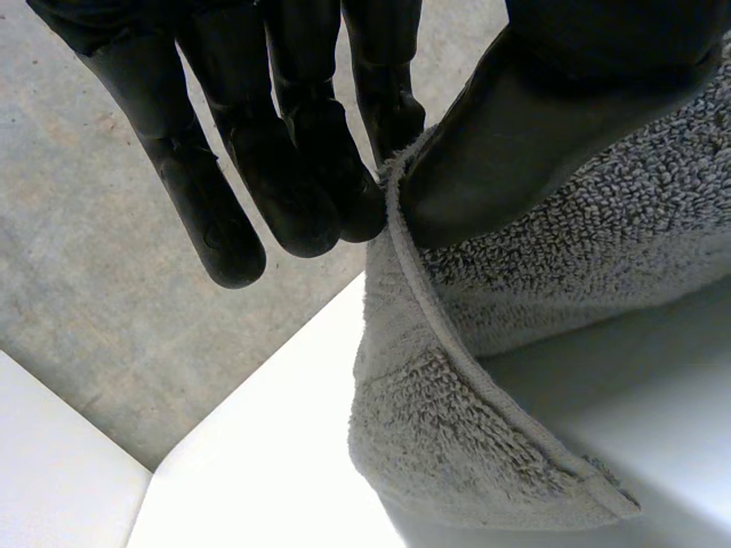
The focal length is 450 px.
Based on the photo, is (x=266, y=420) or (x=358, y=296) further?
(x=358, y=296)

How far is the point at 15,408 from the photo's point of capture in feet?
1.813

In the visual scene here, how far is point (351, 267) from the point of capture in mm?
743

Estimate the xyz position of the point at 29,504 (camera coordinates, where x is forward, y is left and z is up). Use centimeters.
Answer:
(46.1, 34.9, -23.5)

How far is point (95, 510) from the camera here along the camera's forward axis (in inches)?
20.72

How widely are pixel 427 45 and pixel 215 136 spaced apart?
0.378 meters

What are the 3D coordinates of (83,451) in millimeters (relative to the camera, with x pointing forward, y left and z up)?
(591, 376, -232)

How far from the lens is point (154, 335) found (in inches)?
26.56

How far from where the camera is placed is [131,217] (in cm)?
64.9

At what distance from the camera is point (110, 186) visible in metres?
0.637

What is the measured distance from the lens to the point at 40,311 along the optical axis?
631 mm

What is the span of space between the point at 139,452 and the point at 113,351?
16.4cm

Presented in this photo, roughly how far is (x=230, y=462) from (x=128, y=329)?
296mm

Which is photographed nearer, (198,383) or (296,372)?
(296,372)

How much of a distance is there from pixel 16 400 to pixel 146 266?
231 mm

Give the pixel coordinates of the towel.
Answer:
(514, 297)

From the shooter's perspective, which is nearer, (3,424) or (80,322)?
(3,424)

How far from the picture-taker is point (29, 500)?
0.464 meters
